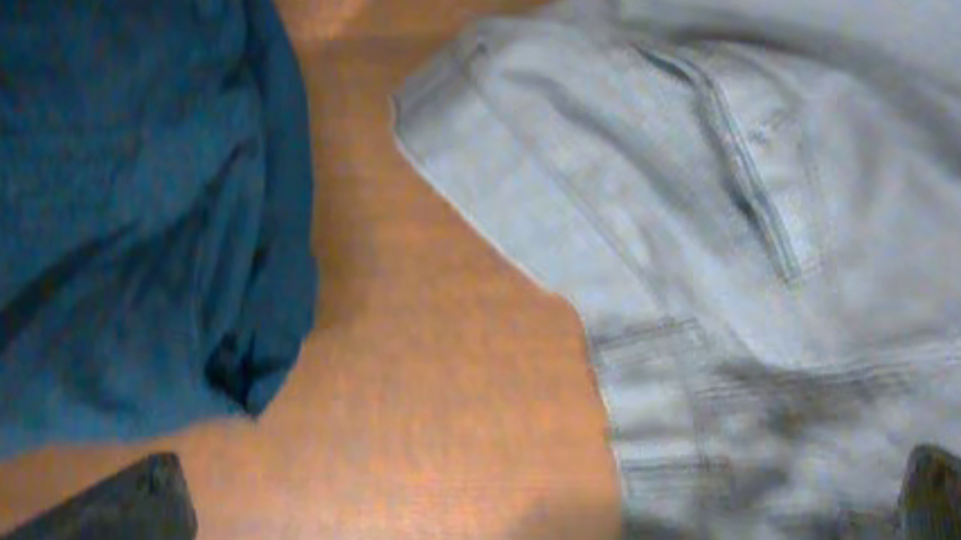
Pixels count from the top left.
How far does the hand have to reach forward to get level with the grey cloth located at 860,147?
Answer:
Estimated 0.181 metres.
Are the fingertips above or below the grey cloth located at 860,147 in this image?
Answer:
In the image, the fingertips are below the grey cloth located at 860,147.
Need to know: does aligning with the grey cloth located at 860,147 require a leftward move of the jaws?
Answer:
no
